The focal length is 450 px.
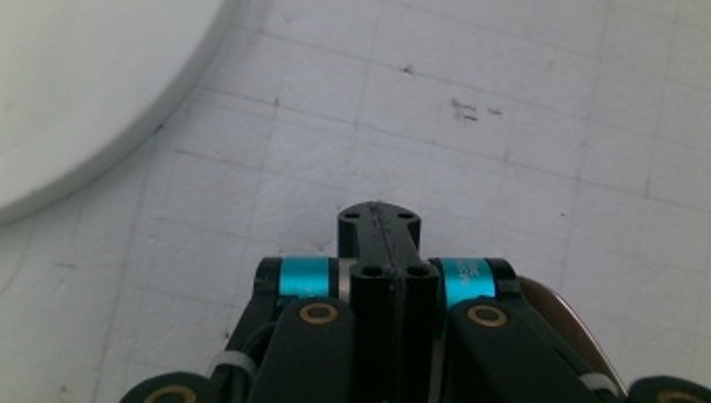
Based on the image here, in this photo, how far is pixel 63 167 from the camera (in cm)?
10.9

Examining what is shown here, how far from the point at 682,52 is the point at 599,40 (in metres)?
0.03

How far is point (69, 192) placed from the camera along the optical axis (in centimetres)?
11.8

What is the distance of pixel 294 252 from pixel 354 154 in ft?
0.11

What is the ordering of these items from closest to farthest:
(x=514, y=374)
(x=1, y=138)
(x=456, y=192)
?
(x=514, y=374) < (x=1, y=138) < (x=456, y=192)

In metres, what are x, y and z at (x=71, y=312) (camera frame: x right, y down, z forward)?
(-0.078, 0.030, 0.117)

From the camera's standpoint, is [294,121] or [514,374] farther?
[294,121]

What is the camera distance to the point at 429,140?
0.14 metres

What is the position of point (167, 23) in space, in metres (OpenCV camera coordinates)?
(-0.049, -0.046, 0.116)

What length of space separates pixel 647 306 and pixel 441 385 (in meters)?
0.11

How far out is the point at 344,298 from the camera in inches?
2.92

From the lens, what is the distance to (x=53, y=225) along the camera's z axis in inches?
4.66

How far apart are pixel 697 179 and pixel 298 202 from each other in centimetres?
12.8

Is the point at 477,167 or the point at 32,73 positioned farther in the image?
the point at 477,167

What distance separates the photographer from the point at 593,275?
5.61 inches

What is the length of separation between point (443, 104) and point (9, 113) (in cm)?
11.7

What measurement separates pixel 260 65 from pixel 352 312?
0.09 metres

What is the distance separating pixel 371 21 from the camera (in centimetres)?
13.7

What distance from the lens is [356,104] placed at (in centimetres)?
13.4

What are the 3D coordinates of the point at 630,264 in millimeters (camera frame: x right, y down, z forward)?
(86, 20, 145)

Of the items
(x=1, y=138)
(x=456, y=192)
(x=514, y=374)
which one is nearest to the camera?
(x=514, y=374)

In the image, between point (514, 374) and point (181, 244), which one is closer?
point (514, 374)

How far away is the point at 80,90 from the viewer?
0.366 ft
